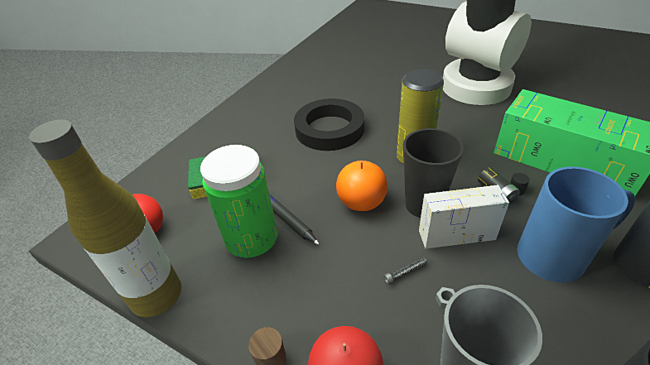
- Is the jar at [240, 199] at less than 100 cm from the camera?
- yes
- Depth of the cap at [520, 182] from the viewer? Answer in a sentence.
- I'd estimate 53.4 cm.
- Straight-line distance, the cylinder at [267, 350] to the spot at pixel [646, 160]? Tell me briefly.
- Best guess: 48.9 cm.
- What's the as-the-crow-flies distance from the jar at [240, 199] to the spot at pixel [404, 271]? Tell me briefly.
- Somewhere around 20.0 cm.
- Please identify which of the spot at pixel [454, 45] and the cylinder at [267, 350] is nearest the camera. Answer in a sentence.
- The nearer one is the cylinder at [267, 350].
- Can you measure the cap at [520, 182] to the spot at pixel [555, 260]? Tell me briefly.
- 13.4 cm
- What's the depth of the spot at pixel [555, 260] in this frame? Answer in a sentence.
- Its depth is about 42.8 cm.
